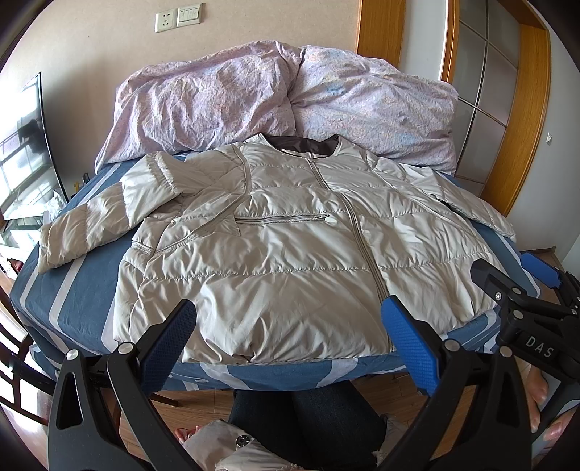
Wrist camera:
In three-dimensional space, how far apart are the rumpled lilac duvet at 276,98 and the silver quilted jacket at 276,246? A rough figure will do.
46 cm
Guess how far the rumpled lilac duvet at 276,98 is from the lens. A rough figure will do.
51 cm
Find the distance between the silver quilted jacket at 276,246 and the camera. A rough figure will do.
25 cm
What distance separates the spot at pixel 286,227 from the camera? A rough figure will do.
28 cm
